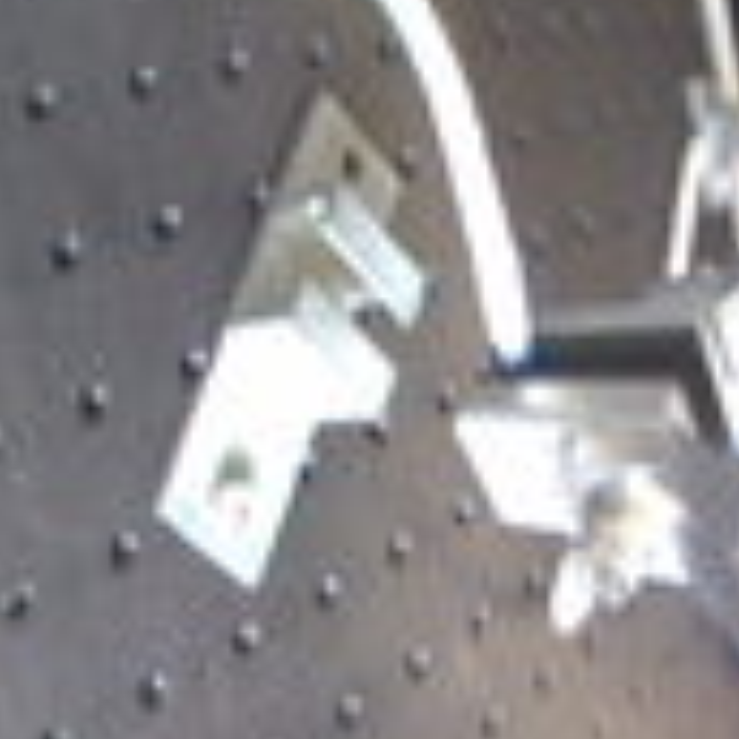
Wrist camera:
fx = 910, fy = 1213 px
Of the surface at (x=459, y=64) and the surface at (x=47, y=133), the more remote from the camera is the surface at (x=459, y=64).
The estimated depth of the fixture at (x=296, y=356) from the camera is 195mm.
The scene depth at the surface at (x=244, y=90) is 213mm.
The surface at (x=244, y=21) sits 214mm from the camera.
Of the surface at (x=38, y=296) and the surface at (x=648, y=648), the camera is farther from the surface at (x=648, y=648).
The depth of the surface at (x=700, y=622) is 338mm.
